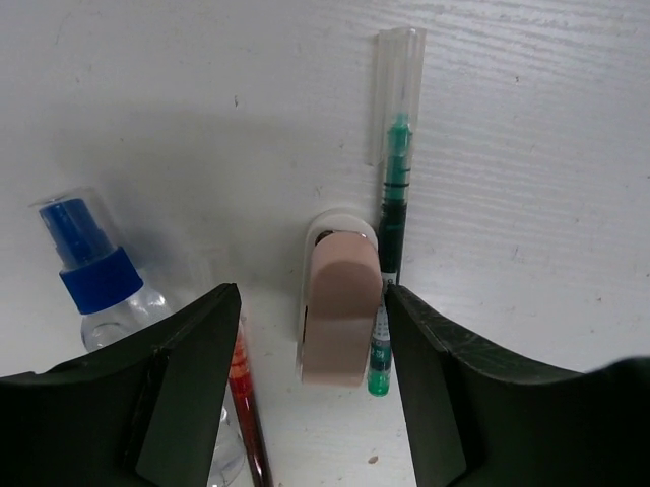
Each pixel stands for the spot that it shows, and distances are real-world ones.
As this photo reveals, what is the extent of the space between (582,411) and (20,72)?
0.18m

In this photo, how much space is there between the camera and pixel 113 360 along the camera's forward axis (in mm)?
78

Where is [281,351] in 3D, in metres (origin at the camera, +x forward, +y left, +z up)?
(0.172, 0.020, -0.044)

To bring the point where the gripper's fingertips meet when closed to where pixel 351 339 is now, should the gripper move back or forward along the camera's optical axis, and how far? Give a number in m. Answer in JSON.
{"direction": "back", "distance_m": 0.021}

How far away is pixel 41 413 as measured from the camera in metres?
0.05

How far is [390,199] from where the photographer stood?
0.14 metres

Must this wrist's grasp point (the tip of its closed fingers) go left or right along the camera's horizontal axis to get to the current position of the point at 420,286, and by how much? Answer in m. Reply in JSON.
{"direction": "right", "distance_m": 0.044}

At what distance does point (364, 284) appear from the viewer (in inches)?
4.63

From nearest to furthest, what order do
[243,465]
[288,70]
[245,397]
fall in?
[288,70]
[245,397]
[243,465]

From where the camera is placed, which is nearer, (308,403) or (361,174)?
(361,174)

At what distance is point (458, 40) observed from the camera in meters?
0.13

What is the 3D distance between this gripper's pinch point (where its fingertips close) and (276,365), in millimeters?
46

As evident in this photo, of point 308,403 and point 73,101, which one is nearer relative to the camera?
point 73,101

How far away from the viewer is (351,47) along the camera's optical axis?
0.13m

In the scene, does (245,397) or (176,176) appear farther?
(245,397)

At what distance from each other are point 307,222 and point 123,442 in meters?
0.10

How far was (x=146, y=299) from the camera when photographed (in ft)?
0.48

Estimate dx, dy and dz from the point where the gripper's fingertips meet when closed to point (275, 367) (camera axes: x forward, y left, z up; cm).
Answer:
(2.5, 1.7, -3.6)

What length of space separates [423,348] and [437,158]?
0.255 feet

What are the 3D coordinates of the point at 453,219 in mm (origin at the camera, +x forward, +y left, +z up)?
(152, -48, 11)

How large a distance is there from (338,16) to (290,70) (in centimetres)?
2.3

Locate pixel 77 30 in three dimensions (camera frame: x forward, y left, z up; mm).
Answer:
(128, 82, 71)

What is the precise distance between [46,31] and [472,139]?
0.485 feet

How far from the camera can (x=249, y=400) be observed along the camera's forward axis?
0.17 metres

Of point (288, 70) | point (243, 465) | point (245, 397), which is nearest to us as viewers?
point (288, 70)

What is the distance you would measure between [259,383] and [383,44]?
0.474 ft

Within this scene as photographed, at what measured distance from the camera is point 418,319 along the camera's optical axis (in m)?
0.10
